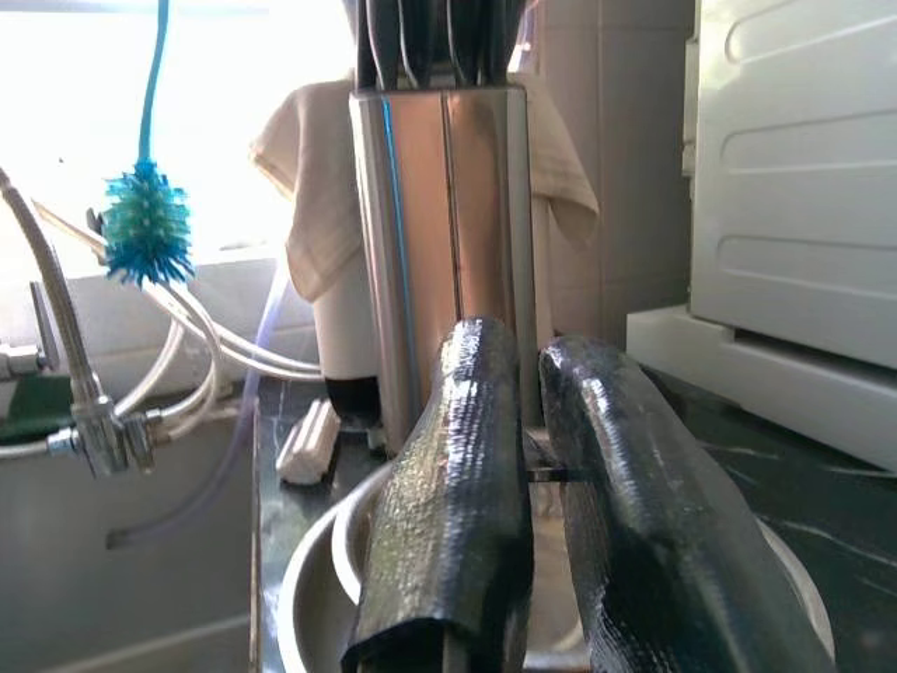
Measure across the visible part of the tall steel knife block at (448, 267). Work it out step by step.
True span ≈ 10.7 cm
Opposite edges: (368, 274), (532, 260)
Apparent span = √((532 − 368)² + (274 − 260)²) = 165 px
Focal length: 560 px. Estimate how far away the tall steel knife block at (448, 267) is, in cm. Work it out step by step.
Distance = focal length × true span ÷ apparent span = 560 × 10.7 ÷ 165 = 36.3 cm
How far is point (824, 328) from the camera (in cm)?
40.8
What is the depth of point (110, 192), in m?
0.39
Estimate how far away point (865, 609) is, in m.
0.23
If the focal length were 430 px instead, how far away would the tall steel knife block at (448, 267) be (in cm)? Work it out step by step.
Distance = focal length × true span ÷ apparent span = 430 × 10.7 ÷ 165 = 27.9 cm
